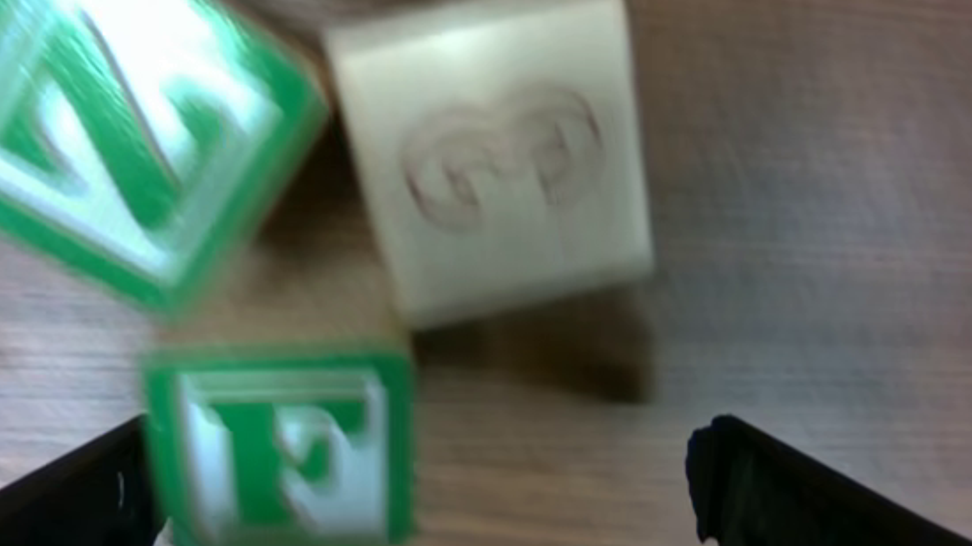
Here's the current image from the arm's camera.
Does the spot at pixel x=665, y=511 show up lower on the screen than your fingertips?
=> yes
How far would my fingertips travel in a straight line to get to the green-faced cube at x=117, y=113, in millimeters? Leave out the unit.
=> 69
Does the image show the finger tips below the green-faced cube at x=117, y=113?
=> yes
